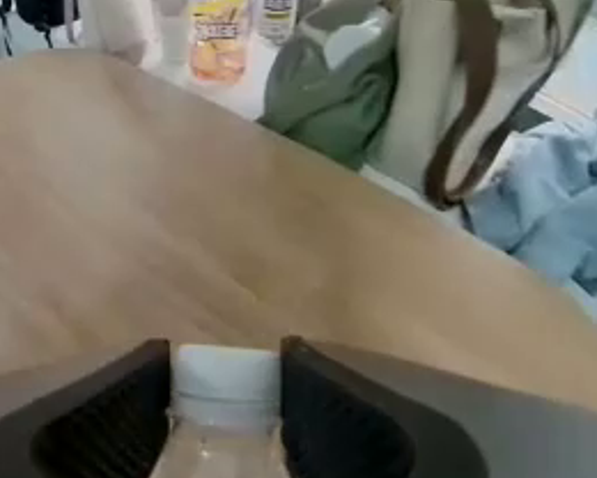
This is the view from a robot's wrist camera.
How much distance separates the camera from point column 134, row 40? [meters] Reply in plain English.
Relative to the camera, point column 134, row 40 sits at a depth of 0.490m.
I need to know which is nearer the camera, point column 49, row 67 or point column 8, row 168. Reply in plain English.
When point column 49, row 67 and point column 8, row 168 are compared by distance to the camera, the closer is point column 8, row 168.
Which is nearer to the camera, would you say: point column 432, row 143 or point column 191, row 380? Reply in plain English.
Weighing point column 432, row 143 against point column 191, row 380 for camera distance, the nearer is point column 191, row 380.
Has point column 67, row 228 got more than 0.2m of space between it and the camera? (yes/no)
Yes.
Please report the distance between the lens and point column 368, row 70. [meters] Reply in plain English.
From the lens, point column 368, row 70 is about 0.340m away.
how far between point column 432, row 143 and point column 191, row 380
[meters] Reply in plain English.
Point column 432, row 143 and point column 191, row 380 sit about 0.339m from each other.
